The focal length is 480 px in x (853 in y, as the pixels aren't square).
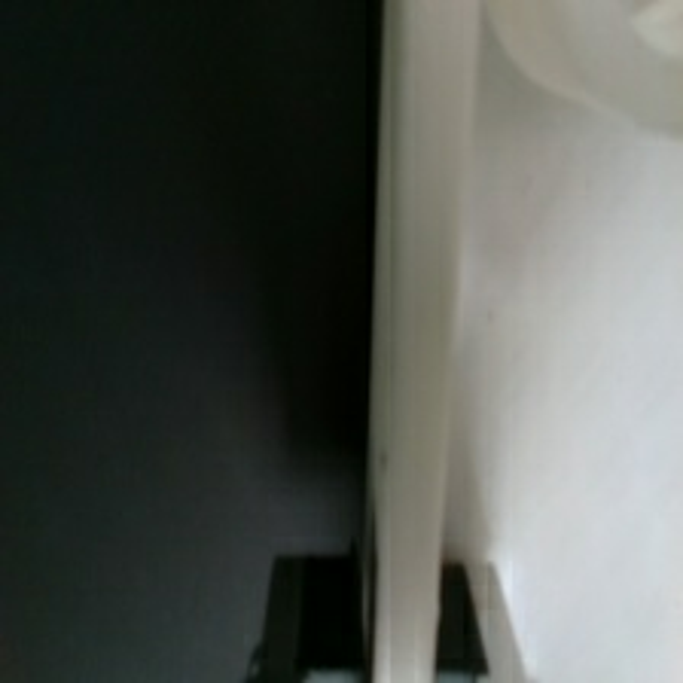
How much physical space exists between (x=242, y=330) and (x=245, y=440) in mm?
13

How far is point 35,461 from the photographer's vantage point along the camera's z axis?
0.316ft

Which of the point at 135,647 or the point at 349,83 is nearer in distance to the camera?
the point at 349,83

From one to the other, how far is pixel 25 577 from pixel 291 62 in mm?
82

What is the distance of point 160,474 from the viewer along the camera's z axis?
0.096 meters

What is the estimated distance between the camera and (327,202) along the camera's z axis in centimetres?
8.6

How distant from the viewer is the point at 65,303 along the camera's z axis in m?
0.090

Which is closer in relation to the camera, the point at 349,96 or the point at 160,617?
the point at 349,96

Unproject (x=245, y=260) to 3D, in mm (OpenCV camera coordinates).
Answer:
(-18, -8, 88)

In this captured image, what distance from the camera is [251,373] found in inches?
3.64

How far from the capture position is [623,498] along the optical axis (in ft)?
0.321

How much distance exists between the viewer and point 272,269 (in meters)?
0.088

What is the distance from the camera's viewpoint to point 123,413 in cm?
9.4

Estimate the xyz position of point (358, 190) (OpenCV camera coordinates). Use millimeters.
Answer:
(2, -15, 85)

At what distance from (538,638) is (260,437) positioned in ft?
0.206

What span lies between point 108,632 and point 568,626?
98 millimetres

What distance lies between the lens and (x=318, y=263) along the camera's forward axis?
8.8cm

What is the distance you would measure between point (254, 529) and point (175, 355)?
0.026m

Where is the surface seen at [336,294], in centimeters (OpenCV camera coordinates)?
(-0.2, -0.4, 8.9)

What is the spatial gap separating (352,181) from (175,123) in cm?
3.1
